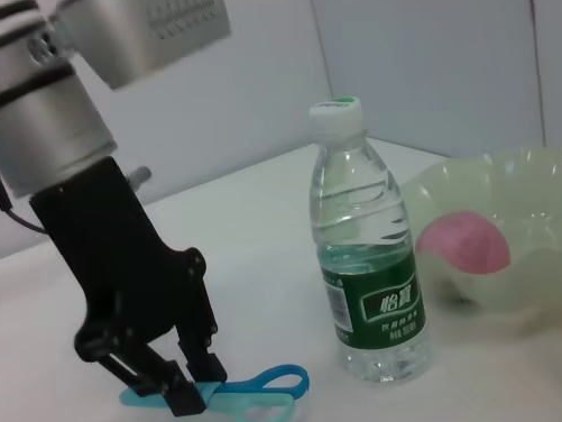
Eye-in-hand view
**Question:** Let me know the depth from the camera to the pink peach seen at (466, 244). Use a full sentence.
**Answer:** The camera sees the pink peach seen at (466, 244) at a depth of 0.464 metres.

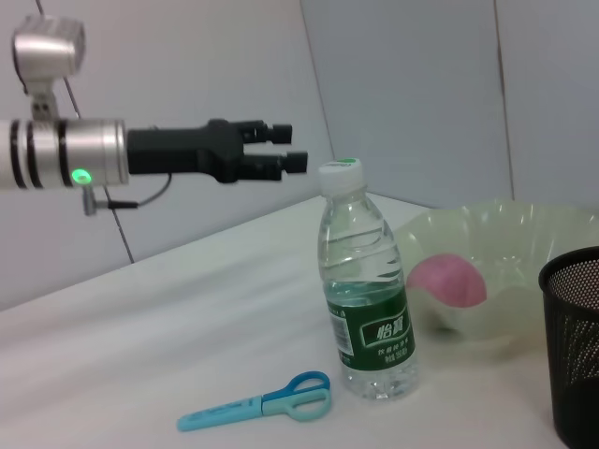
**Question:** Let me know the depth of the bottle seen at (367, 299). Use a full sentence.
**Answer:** The camera sees the bottle seen at (367, 299) at a depth of 0.392 metres.

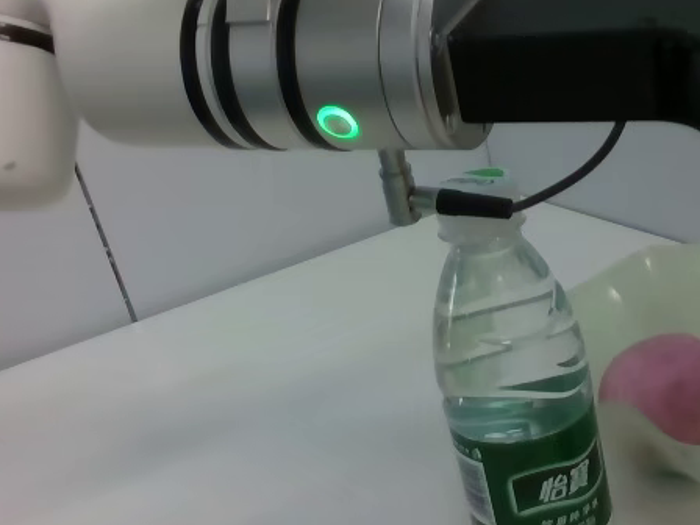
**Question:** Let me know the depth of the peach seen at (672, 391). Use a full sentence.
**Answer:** The camera sees the peach seen at (672, 391) at a depth of 0.415 metres.

